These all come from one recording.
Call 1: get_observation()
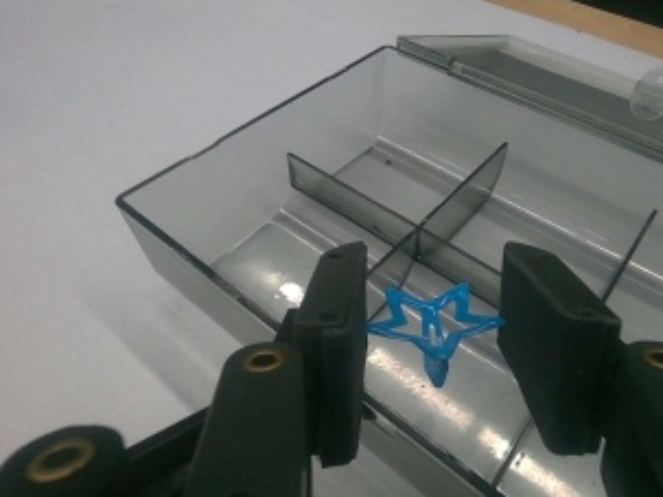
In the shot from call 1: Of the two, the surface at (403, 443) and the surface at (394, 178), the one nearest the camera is the surface at (403, 443).
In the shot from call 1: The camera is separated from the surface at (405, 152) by 0.22 m.
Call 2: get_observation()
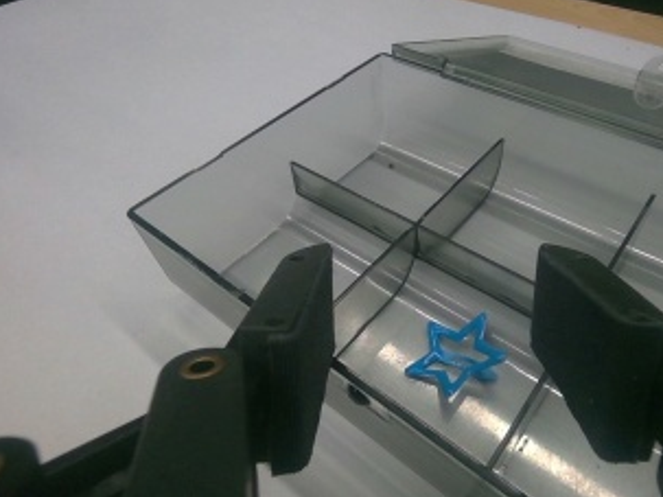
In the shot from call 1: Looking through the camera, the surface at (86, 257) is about 0.19 m away.
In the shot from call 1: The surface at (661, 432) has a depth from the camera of 0.05 m.
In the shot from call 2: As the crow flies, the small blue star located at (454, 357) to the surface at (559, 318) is 0.07 m.
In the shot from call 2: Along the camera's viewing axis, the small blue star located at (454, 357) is 0.15 m out.
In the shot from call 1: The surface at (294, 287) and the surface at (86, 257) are 0.08 m apart.
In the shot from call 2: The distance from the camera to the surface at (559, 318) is 0.08 m.
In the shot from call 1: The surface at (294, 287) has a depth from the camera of 0.17 m.
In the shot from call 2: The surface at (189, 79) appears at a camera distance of 0.30 m.
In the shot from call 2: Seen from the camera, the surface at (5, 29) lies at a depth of 0.39 m.
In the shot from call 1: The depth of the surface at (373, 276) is 0.14 m.
